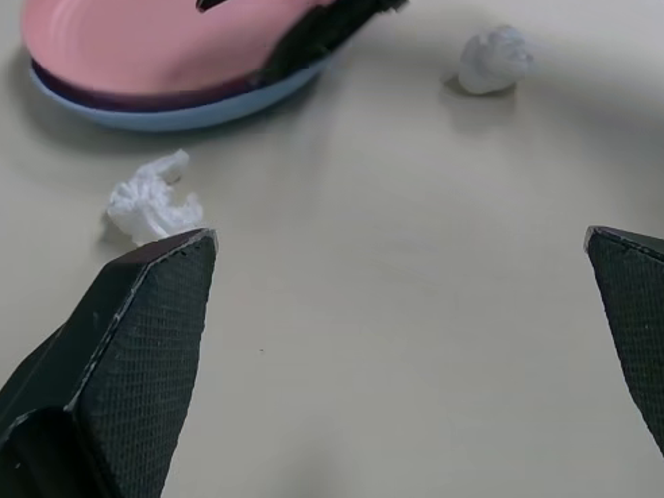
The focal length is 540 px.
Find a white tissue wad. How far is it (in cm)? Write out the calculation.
Pixel: (494, 60)
Edges: (457, 75), (525, 48)
Apparent size = sqrt((525 - 457)^2 + (75 - 48)^2) = 73 px
True size ≈ 3.9 cm
Depth = focal length * true size / apparent size = 540 * 3.9 / 73 = 28.8 cm
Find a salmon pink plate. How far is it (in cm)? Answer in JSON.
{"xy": [114, 26], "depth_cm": 34.8}
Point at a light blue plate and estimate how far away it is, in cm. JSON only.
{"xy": [231, 109], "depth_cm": 27.3}
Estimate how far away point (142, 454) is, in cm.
6.7
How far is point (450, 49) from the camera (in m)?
0.334
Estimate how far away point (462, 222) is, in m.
0.237
